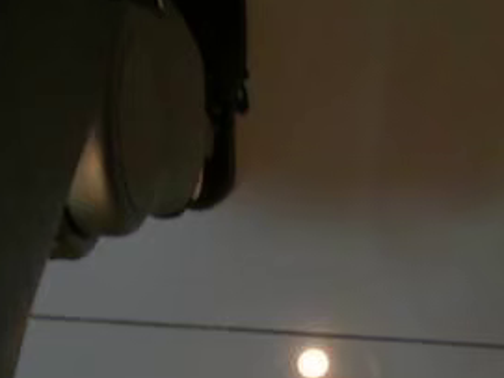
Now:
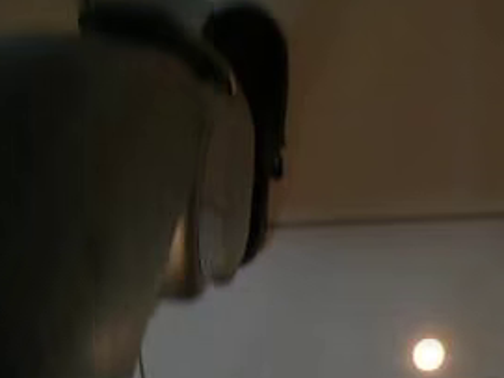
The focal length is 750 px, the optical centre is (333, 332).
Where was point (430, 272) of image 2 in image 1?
[213, 376]
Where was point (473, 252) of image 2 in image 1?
[254, 362]
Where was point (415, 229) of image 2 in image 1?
[199, 337]
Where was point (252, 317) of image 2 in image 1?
out of view
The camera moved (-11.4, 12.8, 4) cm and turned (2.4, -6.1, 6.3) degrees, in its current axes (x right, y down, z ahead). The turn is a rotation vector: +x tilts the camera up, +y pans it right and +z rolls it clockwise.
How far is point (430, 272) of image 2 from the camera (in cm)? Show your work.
Match in image 1: (213, 376)
Lens distortion: small
Corrected for the turn = (213, 376) rotated by (-2.4, 6.1, -6.3) degrees = (301, 415)
Disparity in y = 415 − 272 = 143 px
Pixels from centre = 415 − 332 = 83 px
Depth = (focal length × move down − pixels from centre × move ahead) / disparity = (750 × 12.8 − 83 × 4) / 143 = (9600 − 332) / 143 = 9268 / 143 = 64.8 cm
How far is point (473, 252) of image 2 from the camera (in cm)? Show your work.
Match in image 1: (254, 362)
Lens distortion: small
Corrected for the turn = (254, 362) rotated by (-2.4, 6.1, -6.3) degrees = (339, 397)
Disparity in y = 397 − 252 = 145 px
Pixels from centre = 397 − 332 = 65 px
Depth = (focal length × move down − pixels from centre × move ahead) / disparity = (750 × 12.8 − 65 × 4) / 145 = (9600 − 260) / 145 = 9340 / 145 = 64.4 cm
